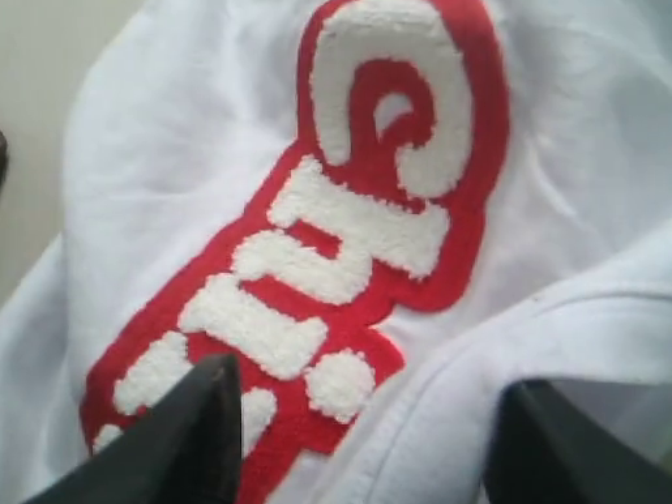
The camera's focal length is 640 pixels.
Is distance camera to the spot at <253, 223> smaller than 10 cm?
nope
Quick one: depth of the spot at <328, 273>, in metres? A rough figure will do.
0.20 m
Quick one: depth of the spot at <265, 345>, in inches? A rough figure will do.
7 in
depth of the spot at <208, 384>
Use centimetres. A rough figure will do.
10 cm
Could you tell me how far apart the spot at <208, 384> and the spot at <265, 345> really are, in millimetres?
87 mm
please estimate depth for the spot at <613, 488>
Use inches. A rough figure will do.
3 in
